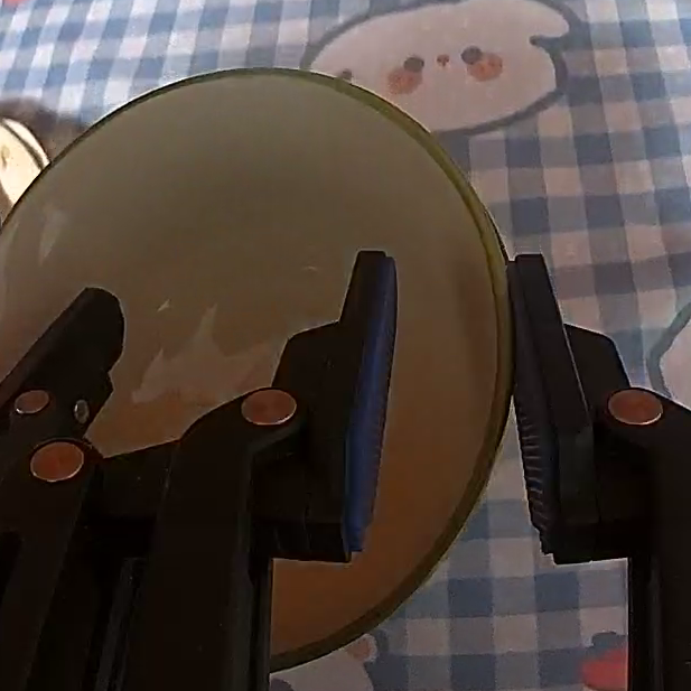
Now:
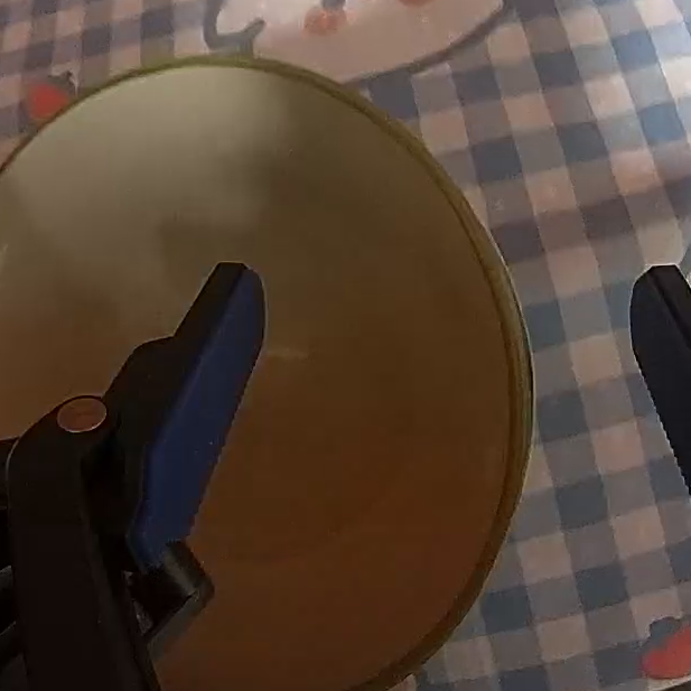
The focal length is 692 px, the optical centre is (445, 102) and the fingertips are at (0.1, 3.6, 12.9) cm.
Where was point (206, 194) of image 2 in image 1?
[265, 181]
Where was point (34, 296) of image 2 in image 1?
[101, 240]
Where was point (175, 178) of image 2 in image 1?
[238, 163]
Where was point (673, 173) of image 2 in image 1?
[678, 248]
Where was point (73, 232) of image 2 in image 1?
[147, 191]
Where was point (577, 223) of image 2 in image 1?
[588, 278]
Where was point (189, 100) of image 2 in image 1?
[262, 100]
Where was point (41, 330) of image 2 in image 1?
[101, 268]
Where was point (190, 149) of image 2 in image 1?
[255, 142]
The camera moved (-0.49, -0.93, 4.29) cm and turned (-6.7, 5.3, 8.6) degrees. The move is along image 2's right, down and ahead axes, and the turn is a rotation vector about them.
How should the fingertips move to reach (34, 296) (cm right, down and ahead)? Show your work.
Same point in image 1: (101, 240)
Lens distortion: too large to triangulate
Depth by eye: about 13.1 cm
Right of the camera: about -9.2 cm
Down from the camera: about 4.4 cm
From the fingertips = (right, down, depth) - fingertips = (-9.2, 4.4, 13.1) - (0.1, 3.6, 12.9) = (-9.3, 0.8, 0.2) cm
Between the fingers? no
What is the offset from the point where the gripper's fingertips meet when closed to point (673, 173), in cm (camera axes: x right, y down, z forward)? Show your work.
Same point in image 1: (678, 248)
Lens distortion: too large to triangulate
Depth by eye: about 21.9 cm
Right of the camera: about 7.5 cm
Down from the camera: about 2.3 cm
From the fingertips = (right, down, depth) - fingertips = (7.5, 2.3, 21.9) - (0.1, 3.6, 12.9) = (7.4, -1.3, 9.0) cm
Between the fingers? no
